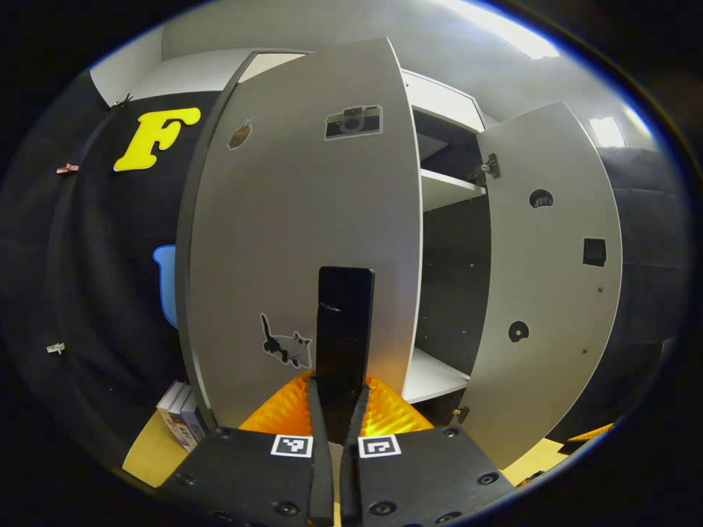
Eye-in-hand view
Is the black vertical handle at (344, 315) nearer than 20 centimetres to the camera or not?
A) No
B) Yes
B
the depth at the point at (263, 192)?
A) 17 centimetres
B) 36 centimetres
A
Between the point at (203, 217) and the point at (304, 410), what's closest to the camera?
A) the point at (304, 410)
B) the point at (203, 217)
A
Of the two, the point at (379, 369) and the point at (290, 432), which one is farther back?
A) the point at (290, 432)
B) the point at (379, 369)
B
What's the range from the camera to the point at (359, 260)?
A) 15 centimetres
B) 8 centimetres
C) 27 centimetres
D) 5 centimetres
A
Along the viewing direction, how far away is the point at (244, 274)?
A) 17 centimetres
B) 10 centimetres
A
